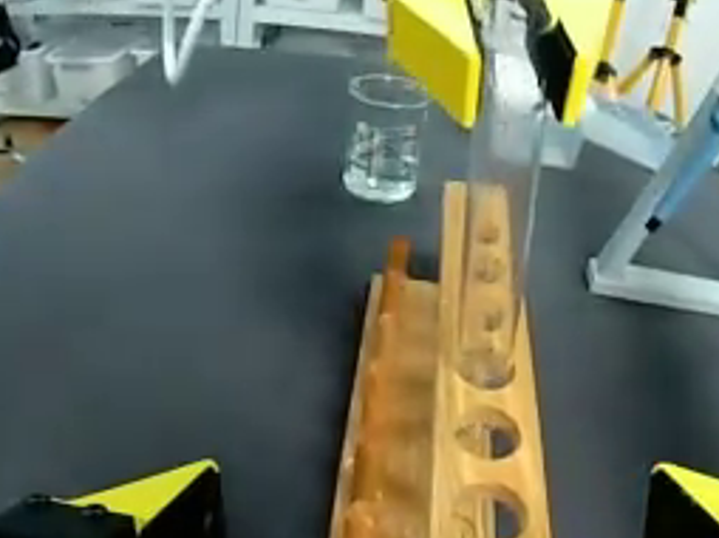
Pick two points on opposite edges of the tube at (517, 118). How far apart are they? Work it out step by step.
Real size ≈ 1.7 cm
Edge pixels: (478, 116), (546, 120)
Size in pixels = √((546 - 478)² + (120 - 116)²) = 68 px
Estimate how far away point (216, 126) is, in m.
0.522
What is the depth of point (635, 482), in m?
0.276
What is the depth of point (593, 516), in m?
0.257
